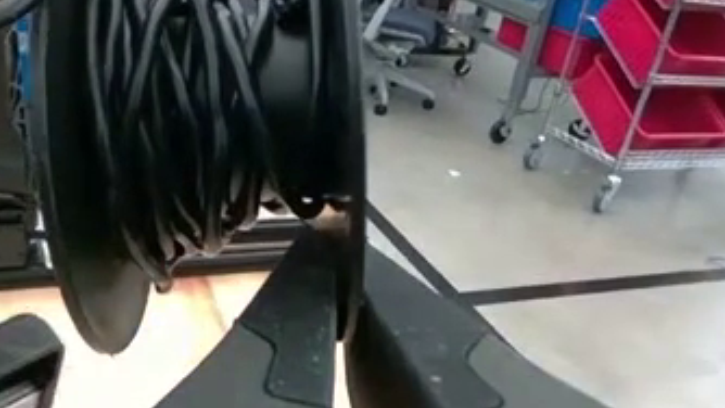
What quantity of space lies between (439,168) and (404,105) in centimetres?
80.0

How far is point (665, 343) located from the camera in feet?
7.462

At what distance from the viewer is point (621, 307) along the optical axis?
7.904 feet

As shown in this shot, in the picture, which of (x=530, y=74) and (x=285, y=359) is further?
(x=530, y=74)

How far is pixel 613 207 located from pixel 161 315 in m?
2.810

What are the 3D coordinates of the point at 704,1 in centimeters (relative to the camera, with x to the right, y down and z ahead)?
(131.3, -79.2, 283.9)

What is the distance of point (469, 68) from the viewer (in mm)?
4705

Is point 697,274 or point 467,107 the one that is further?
point 467,107

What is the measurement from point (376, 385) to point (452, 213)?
2667 millimetres

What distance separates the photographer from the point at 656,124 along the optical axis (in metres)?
3.057

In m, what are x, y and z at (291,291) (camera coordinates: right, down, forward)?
(-0.009, 0.010, 0.084)

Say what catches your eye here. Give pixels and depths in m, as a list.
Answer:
- spool (196, 109): 0.105 m

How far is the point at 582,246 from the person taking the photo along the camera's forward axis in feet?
8.973

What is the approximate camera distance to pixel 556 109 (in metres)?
3.691

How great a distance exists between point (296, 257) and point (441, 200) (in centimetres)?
275.0

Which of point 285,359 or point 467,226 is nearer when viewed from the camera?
point 285,359

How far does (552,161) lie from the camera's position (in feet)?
11.472

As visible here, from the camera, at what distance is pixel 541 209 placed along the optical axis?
295.8 cm
